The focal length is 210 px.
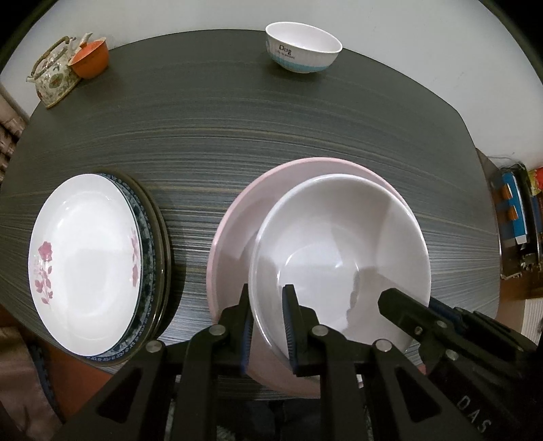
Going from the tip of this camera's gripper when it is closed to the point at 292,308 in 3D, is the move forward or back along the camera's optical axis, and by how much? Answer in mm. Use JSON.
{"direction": "back", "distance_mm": 44}

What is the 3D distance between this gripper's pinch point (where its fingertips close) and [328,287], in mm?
42

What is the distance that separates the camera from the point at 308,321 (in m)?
0.079

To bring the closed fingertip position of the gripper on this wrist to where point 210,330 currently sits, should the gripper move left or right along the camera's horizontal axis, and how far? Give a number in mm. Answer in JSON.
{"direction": "left", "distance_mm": 22}

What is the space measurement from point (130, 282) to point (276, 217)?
0.133m

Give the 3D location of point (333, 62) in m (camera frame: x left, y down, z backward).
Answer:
(-0.112, -0.295, -0.257)

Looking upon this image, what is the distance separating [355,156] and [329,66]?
187 millimetres

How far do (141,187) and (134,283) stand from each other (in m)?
0.088

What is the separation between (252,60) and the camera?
232 millimetres

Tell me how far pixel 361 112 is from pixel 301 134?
4.41 inches

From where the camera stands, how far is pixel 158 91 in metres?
0.203

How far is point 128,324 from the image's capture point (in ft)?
0.397

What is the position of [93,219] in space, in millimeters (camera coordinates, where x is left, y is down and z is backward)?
(162, -12, -142)

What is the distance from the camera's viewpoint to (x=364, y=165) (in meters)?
0.215

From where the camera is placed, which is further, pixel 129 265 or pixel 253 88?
pixel 253 88

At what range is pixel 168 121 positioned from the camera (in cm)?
19.5

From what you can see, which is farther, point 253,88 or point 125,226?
point 253,88

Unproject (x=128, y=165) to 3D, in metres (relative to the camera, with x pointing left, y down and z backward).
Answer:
(0.152, -0.073, -0.180)

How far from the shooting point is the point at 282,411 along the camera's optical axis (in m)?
0.170

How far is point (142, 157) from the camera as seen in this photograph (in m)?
0.184

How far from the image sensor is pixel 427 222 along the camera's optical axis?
216 mm

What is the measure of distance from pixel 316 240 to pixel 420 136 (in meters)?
0.296

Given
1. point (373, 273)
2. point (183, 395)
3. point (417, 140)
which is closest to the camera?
point (183, 395)

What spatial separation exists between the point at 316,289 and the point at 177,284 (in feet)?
0.386

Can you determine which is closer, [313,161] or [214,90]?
[313,161]

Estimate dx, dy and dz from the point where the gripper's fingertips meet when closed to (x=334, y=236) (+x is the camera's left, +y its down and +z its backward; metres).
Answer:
(-0.043, -0.033, -0.003)

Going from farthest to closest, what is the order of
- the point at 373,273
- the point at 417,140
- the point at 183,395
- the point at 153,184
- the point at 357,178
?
the point at 417,140, the point at 153,184, the point at 373,273, the point at 357,178, the point at 183,395
